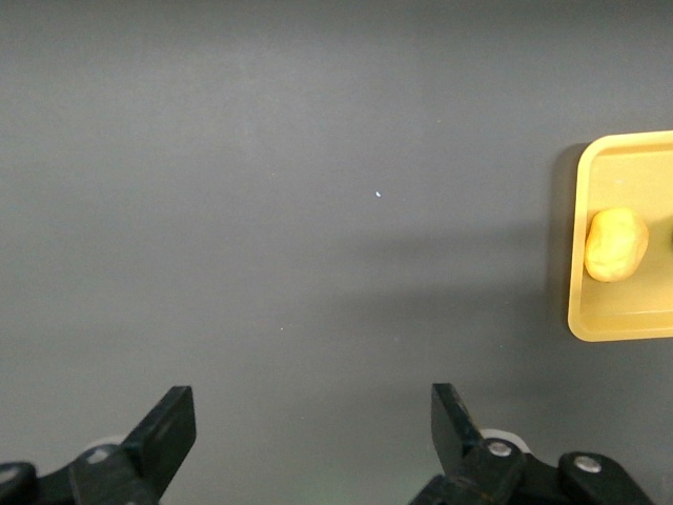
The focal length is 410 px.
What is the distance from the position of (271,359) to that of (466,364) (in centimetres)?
27.3

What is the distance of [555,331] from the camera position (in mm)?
557

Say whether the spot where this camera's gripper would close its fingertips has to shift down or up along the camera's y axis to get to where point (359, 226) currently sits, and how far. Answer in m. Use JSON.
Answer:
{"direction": "up", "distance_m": 0.101}

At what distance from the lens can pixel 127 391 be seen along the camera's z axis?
586 millimetres

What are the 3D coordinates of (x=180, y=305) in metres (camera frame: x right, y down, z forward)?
(-0.217, 0.066, 0.554)

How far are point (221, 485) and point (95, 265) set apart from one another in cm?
37.9

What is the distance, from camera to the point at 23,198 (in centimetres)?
52.2

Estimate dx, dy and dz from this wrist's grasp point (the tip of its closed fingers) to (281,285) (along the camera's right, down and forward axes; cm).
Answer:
(-6.8, -2.4, 38.1)

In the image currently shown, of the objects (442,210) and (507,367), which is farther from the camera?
(507,367)

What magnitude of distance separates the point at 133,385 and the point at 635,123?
75.0 cm

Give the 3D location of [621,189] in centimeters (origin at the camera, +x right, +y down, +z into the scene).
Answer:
(35.6, -8.5, 50.9)

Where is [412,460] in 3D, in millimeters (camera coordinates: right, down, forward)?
(109, 305, 608)

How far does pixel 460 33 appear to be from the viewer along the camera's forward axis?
18.52 inches

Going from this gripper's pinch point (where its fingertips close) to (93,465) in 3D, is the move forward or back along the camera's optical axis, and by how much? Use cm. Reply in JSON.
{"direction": "back", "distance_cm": 6.3}

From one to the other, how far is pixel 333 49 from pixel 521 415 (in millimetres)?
556

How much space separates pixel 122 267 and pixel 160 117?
20.4 cm

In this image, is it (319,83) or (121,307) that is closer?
(319,83)

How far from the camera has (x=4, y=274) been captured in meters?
0.55

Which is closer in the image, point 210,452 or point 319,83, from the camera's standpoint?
point 319,83

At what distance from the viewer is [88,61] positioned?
0.48 m

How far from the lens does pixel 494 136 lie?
497 mm

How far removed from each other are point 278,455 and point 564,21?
68.3cm

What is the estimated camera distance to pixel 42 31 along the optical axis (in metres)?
0.47

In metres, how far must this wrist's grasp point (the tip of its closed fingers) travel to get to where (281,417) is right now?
0.47

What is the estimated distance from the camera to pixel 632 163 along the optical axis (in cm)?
50.2
